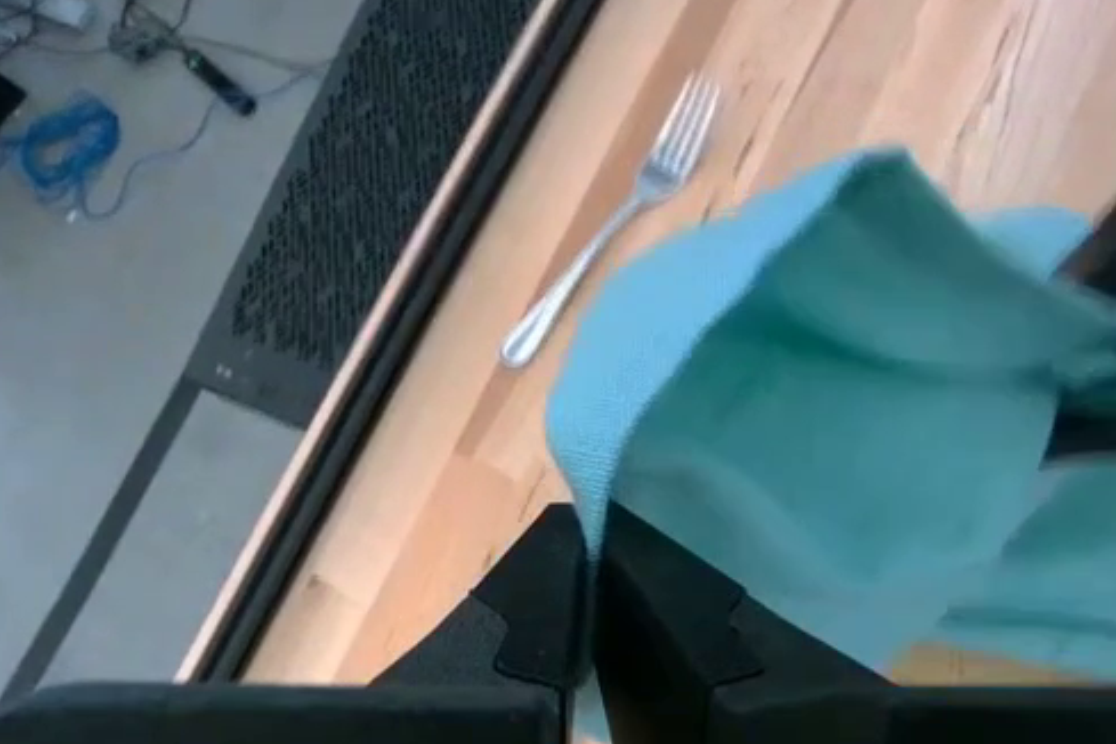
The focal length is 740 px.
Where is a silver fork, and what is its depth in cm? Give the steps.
Position in the image: (669, 165)
Edges: (520, 366), (717, 87)
Apparent size = √((717 − 520)² + (366 − 87)²) = 342 px
Real size ≈ 20.0 cm
Depth = focal length × real size / apparent size = 740 × 20.0 / 342 = 43.3 cm
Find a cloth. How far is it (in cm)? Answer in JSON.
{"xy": [902, 521], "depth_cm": 14.5}
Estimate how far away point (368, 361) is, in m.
0.436
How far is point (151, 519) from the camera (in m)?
1.472
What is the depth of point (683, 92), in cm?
43.4
